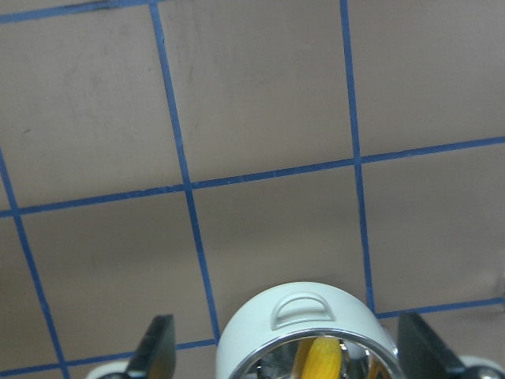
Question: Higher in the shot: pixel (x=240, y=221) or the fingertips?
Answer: Pixel (x=240, y=221)

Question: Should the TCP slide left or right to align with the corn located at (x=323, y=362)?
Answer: Right

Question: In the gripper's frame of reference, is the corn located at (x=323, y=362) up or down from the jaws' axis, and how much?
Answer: Down: 19.4 cm

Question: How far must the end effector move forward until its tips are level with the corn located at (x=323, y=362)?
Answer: ~28.8 cm

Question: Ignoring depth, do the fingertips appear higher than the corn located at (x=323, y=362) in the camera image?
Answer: Yes

